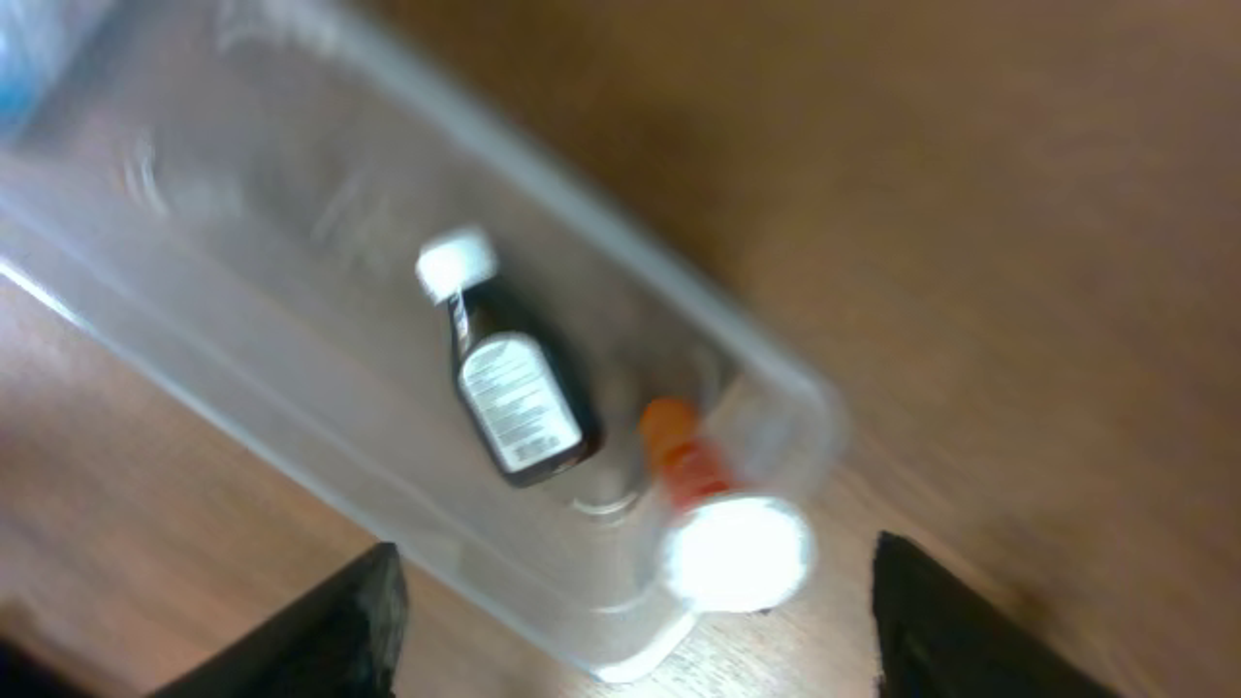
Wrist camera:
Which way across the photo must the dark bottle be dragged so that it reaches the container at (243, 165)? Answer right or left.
left
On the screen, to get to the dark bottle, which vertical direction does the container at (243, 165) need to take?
down
